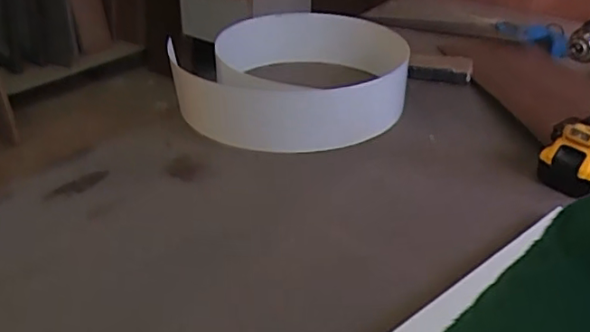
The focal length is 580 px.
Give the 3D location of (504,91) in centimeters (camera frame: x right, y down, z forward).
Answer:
(42.8, -15.1, 117.4)

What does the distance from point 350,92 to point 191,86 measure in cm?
24.0

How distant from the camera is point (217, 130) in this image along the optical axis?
91.8cm

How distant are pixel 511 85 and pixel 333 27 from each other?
1.280ft

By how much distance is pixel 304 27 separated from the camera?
3.544 ft

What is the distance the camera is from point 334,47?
112.1 cm

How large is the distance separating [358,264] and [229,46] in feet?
1.87

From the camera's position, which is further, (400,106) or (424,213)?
(400,106)

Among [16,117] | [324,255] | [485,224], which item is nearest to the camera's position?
[324,255]

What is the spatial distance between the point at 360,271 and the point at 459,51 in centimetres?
68.4

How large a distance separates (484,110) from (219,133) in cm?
46.5

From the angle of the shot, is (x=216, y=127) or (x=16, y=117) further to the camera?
(x=16, y=117)

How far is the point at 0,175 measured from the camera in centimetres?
206.4

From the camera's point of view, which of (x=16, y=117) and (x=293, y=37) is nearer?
(x=293, y=37)

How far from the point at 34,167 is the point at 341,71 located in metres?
1.36

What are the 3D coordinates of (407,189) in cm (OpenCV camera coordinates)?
(15.5, 3.2, 79.4)

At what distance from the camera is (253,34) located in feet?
3.51

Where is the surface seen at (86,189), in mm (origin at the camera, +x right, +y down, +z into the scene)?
(-284, 32, 797)

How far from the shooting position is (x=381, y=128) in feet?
3.06

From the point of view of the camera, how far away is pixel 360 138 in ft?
3.06

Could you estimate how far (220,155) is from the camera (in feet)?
2.87

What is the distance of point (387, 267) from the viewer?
669 mm

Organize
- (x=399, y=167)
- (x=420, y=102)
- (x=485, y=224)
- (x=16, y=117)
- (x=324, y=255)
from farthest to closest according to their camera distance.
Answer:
1. (x=16, y=117)
2. (x=420, y=102)
3. (x=399, y=167)
4. (x=485, y=224)
5. (x=324, y=255)
